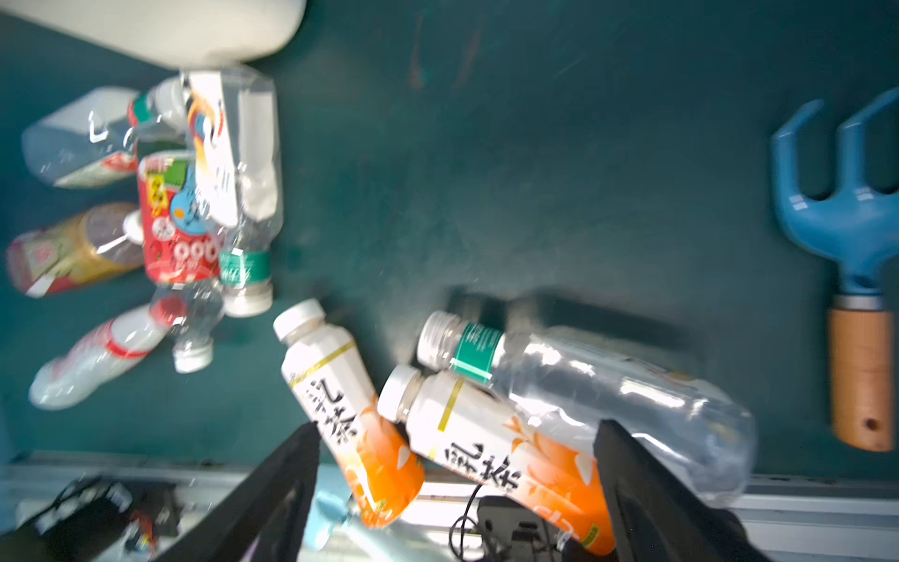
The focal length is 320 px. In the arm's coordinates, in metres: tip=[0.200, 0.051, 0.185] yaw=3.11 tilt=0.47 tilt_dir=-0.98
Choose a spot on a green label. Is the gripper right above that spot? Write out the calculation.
Green label: pixel (475, 350)
Going straight down, the gripper lands at: (507, 305)
Gap right in the picture ≈ -0.018 m
Gap up in the picture ≈ -0.023 m
Picture right, in the arm's axes = (cos(yaw), sin(yaw)) = (cos(3.11), sin(3.11)) = (-1.000, 0.032)
Picture up, in the arm's axes = (-sin(yaw), cos(yaw)) = (-0.032, -1.000)
Move = gap right * picture right + gap up * picture up = -0.018 * (-1.000, 0.032) + (-0.023) * (-0.032, -1.000) = (0.019, 0.022) m
Goal = tip + move = (0.200, 0.051) + (0.019, 0.022) = (0.219, 0.073) m
Distance to move = sqrt(0.019^2 + 0.022^2) = 0.029 m
Lined up (within 0.02 m)? 0.029 >= 0.02, so no
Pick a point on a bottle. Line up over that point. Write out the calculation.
Bottle: pixel (323, 369)
Going straight down, the gripper lands at: (507, 305)
Gap right in the picture ≈ -0.147 m
Gap up in the picture ≈ -0.051 m
Picture right, in the arm's axes = (cos(yaw), sin(yaw)) = (cos(3.11), sin(3.11)) = (-1.000, 0.032)
Picture up, in the arm's axes = (-sin(yaw), cos(yaw)) = (-0.032, -1.000)
Move = gap right * picture right + gap up * picture up = -0.147 * (-1.000, 0.032) + (-0.051) * (-0.032, -1.000) = (0.149, 0.046) m
Goal = tip + move = (0.200, 0.051) + (0.149, 0.046) = (0.349, 0.097) m
Distance to move = sqrt(0.149^2 + 0.046^2) = 0.156 m
Lined up before the move (within 0.02 m)? 0.156 >= 0.02, so no
